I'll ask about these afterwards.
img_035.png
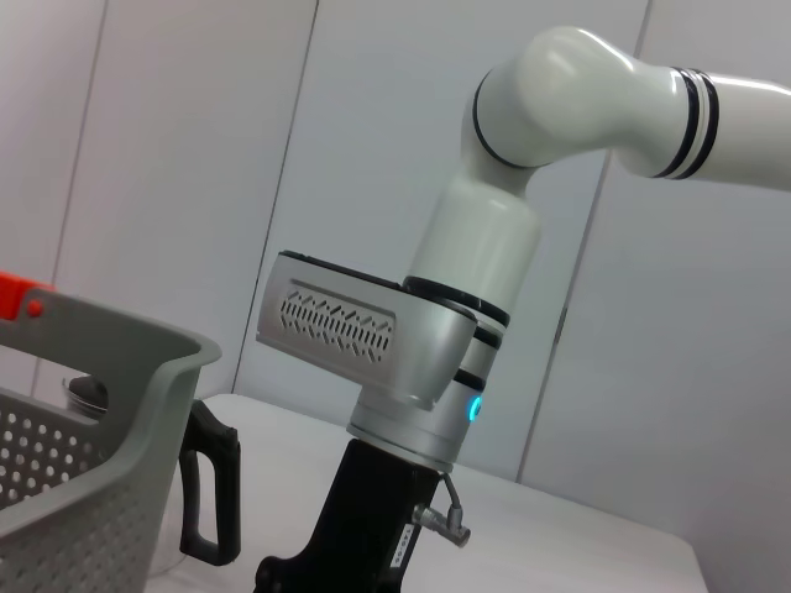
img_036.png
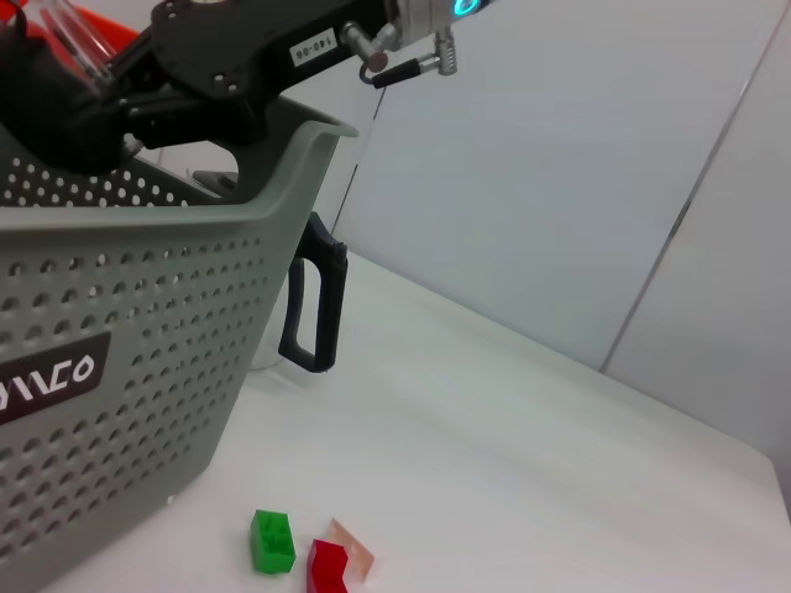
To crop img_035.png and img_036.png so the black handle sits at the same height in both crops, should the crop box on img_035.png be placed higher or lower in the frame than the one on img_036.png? Lower
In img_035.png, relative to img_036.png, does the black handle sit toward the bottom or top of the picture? Bottom
